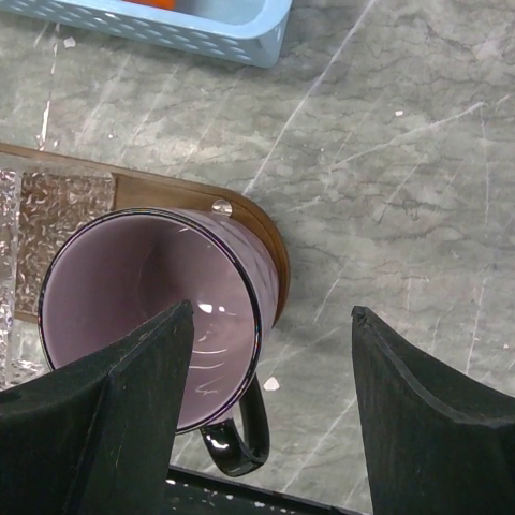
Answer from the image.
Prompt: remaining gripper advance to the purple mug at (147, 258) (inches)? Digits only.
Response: 2.6

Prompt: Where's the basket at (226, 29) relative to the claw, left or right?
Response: left

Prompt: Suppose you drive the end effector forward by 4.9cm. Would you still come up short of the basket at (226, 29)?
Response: yes

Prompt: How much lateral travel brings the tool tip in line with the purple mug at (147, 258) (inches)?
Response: 2.5 left

